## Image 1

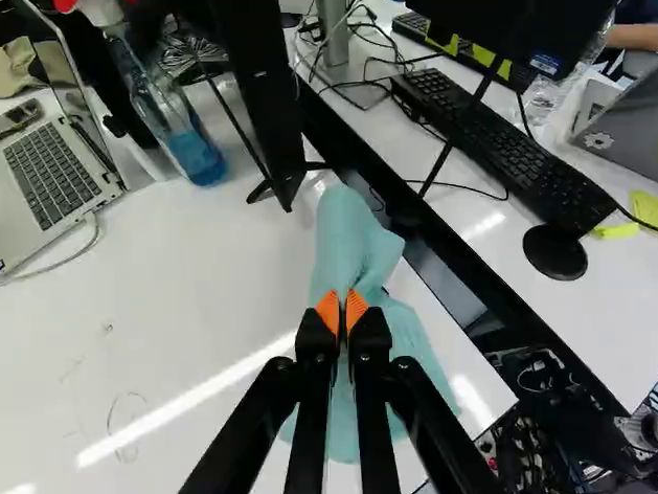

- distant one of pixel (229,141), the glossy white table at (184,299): pixel (229,141)
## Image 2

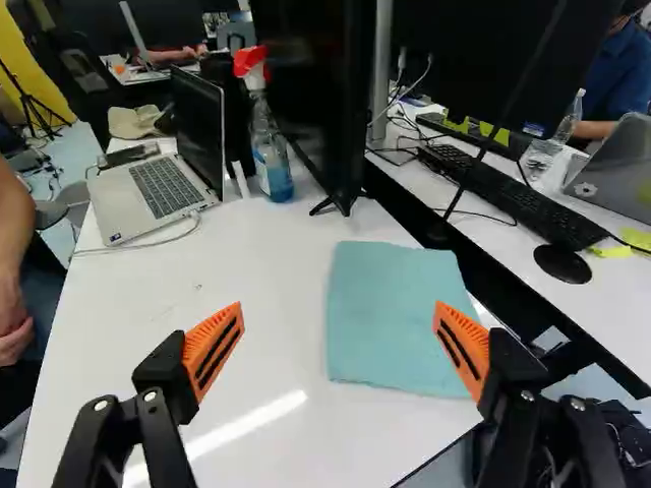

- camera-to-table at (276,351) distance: 32.4 centimeters
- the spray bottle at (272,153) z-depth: 47.5 centimeters
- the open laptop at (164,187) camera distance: 56.9 centimeters
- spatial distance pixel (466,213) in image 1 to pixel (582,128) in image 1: 26.7 centimeters
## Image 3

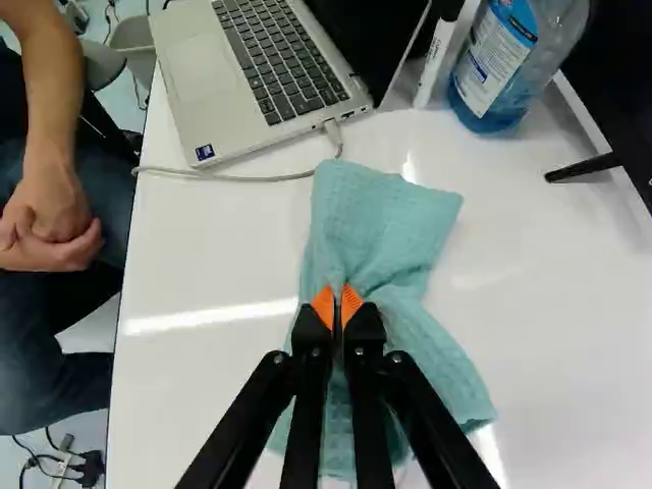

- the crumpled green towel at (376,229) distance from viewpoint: 20.4 centimeters
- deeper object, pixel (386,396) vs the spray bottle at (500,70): the spray bottle at (500,70)
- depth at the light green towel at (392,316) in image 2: 35.0 centimeters
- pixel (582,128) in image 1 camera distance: 40.6 centimeters
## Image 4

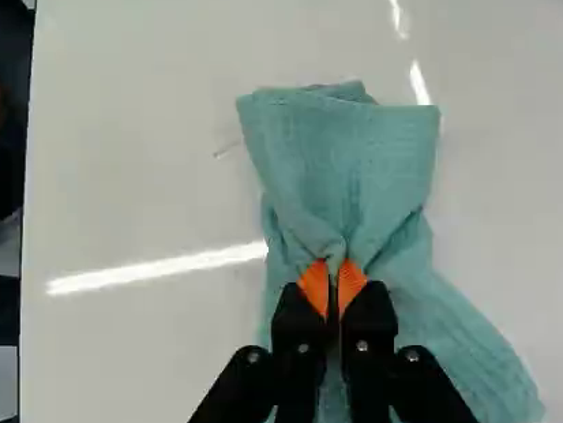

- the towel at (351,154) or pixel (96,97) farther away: pixel (96,97)
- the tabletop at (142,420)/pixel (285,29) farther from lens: pixel (285,29)
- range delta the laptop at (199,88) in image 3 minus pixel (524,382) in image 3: 9.5 centimeters
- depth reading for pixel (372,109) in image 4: 20.9 centimeters
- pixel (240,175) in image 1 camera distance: 45.0 centimeters
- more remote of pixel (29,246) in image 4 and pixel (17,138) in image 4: pixel (17,138) in image 4
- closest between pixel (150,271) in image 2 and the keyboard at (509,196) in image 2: pixel (150,271) in image 2
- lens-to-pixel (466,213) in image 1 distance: 38.6 centimeters
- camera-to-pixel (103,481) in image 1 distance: 25.3 centimeters
